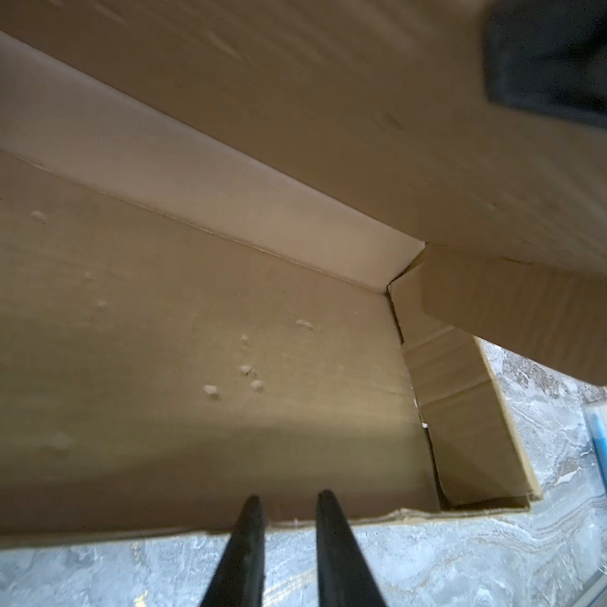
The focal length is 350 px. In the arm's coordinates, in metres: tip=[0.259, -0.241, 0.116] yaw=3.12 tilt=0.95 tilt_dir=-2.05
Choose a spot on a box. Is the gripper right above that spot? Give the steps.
Box: pixel (168, 323)
Where the gripper would land: (198, 491)
Gap right in the image ~ -0.017 m
Gap up in the image ~ 0.069 m
Image right, in the arm's axes = (cos(yaw), sin(yaw)) = (cos(3.12), sin(3.12)) = (-1.000, 0.022)
Image up, in the arm's axes = (-sin(yaw), cos(yaw)) = (-0.022, -1.000)
Move = gap right * image right + gap up * image up = -0.017 * (-1.000, 0.022) + 0.069 * (-0.022, -1.000) = (0.015, -0.069) m
New position = tip + move = (0.259, -0.241) + (0.015, -0.069) = (0.274, -0.310) m
Distance to move = sqrt(0.015**2 + (-0.069)**2) = 0.071 m
Lined up (within 0.02 m)? 0.071 >= 0.02, so no
